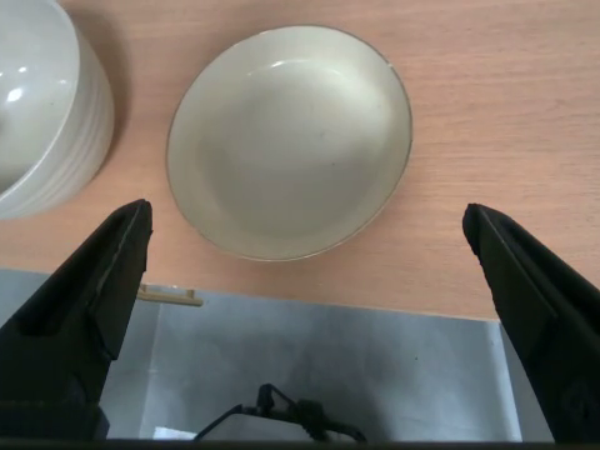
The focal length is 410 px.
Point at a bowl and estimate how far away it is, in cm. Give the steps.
Position in the image: (291, 130)
Edge pixels: (168, 143), (410, 143)
Apparent span = 410 − 168 = 242 px
Real span ≈ 15.4 cm
Distance from the camera = focal length × real span / apparent span = 410 × 15.4 / 242 = 26.1 cm
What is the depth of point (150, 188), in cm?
29.1
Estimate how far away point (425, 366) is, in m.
0.89
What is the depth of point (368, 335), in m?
0.93
